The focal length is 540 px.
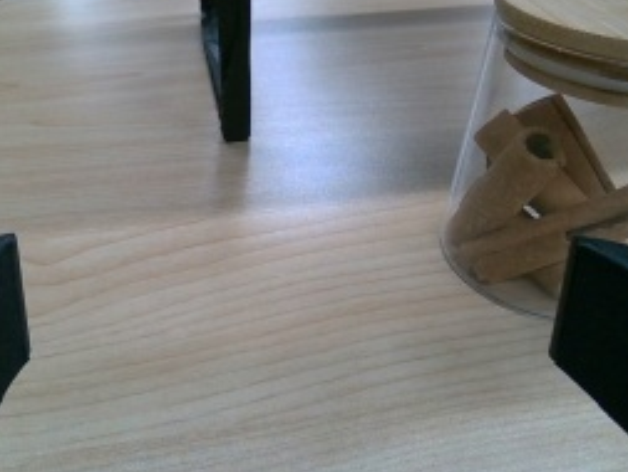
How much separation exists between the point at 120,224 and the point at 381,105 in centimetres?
16.2

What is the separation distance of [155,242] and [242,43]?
10.0 cm

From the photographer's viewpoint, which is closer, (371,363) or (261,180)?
(371,363)

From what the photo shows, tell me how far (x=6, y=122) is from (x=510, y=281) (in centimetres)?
26.1

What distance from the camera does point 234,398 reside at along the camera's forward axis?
0.154 m

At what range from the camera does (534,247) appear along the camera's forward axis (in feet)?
0.582

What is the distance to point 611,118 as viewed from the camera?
0.154m

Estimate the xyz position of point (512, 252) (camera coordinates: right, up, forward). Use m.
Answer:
(0.062, -0.005, 0.181)

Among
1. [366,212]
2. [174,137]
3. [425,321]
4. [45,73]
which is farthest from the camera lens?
[45,73]

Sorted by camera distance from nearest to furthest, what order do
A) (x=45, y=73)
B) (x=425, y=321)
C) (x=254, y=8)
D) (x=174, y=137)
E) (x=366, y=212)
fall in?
(x=425, y=321), (x=366, y=212), (x=174, y=137), (x=45, y=73), (x=254, y=8)

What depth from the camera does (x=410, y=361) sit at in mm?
169

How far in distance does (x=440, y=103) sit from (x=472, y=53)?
8.2 cm

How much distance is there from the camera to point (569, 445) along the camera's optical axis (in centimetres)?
15.1

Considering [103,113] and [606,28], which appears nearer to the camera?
[606,28]

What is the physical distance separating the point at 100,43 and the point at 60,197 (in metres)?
0.197

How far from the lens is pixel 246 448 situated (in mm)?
143

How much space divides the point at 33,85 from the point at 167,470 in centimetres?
27.4

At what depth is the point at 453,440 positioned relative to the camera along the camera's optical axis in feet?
0.491

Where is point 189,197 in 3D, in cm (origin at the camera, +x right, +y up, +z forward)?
(-5.4, 1.7, 23.0)

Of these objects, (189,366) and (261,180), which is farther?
(261,180)

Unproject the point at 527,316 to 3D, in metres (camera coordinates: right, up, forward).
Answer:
(0.068, -0.026, 0.186)

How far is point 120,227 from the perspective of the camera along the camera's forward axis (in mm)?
212

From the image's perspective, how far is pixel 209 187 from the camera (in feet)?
0.775
